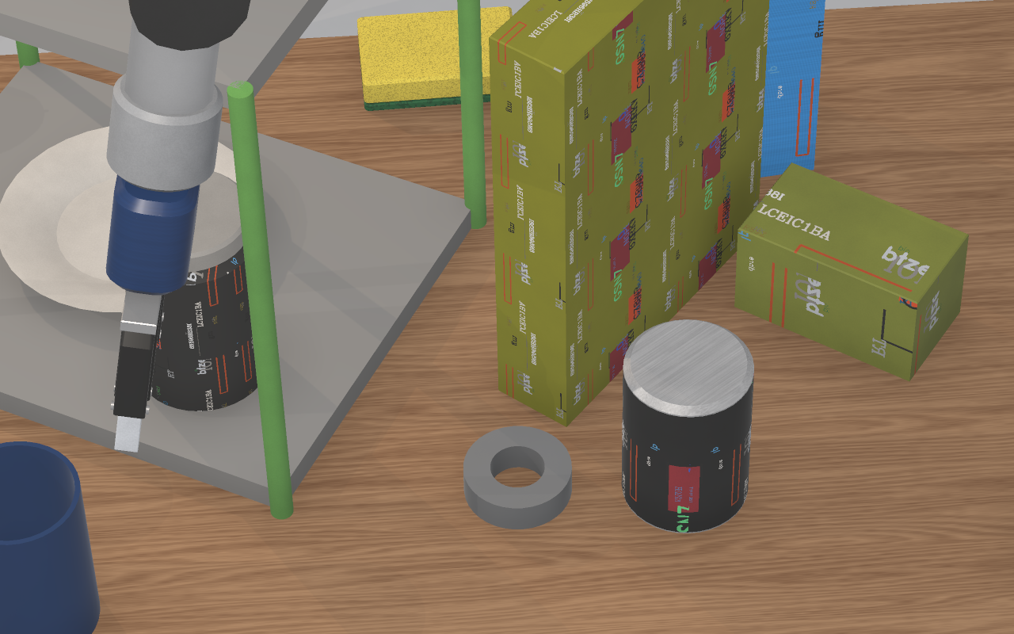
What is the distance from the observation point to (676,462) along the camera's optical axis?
76.49 inches

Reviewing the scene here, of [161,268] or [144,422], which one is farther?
[144,422]

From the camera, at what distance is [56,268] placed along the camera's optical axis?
83.15 inches

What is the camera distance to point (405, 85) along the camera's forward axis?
7.308ft

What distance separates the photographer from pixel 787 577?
1.969m

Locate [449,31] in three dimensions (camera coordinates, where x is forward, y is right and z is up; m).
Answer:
(2.256, -0.038, 0.188)

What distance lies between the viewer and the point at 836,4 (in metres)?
3.272

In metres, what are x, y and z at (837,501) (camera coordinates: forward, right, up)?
(2.007, 0.193, -0.108)

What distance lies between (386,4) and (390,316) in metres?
1.228

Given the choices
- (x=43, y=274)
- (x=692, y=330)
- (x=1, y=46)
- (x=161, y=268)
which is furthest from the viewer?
(x=1, y=46)

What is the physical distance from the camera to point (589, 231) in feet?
6.416

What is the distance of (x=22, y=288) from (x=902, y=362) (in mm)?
540

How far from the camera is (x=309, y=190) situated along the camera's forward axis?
216.9 cm

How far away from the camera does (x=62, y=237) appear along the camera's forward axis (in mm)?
2138

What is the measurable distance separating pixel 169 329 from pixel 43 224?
0.633 ft

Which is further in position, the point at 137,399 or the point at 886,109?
the point at 886,109

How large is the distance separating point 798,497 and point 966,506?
97 millimetres
